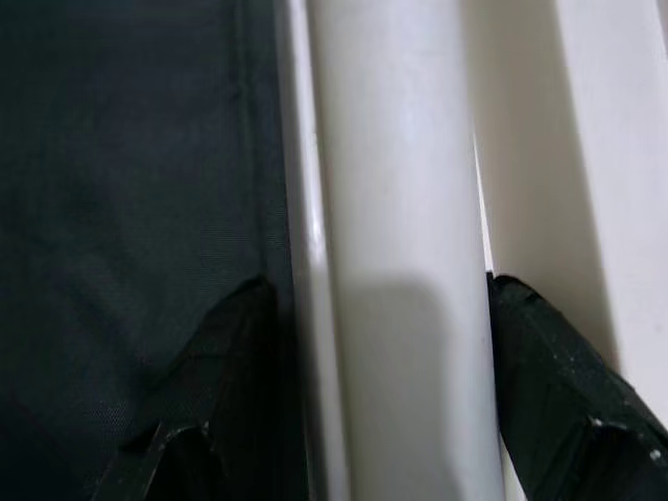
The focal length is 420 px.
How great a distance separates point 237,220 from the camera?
111mm

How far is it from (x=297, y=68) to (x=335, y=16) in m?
0.01

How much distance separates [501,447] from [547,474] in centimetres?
1.5

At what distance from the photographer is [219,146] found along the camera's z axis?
11.4cm

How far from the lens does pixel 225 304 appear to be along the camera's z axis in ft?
0.30

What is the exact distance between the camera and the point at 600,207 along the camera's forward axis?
0.271 ft

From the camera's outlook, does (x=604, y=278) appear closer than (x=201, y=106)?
Yes

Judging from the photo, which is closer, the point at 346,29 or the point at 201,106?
the point at 346,29

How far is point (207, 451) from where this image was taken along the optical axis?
62mm

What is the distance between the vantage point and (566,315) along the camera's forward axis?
85 millimetres

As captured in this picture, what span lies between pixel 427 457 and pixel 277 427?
0.03 m

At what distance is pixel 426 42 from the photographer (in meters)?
0.08

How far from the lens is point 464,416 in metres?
0.07

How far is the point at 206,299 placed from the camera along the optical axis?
0.350ft

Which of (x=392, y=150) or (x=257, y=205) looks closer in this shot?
(x=392, y=150)

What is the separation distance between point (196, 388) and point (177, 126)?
7.4 centimetres

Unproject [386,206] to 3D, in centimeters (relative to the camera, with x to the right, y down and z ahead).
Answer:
(0.9, -0.7, 7.6)

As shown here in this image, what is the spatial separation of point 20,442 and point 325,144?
0.10 meters

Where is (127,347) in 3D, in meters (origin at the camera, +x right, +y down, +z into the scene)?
(-0.050, 0.024, 0.103)

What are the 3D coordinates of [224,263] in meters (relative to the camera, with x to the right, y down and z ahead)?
(-0.028, 0.005, 0.109)
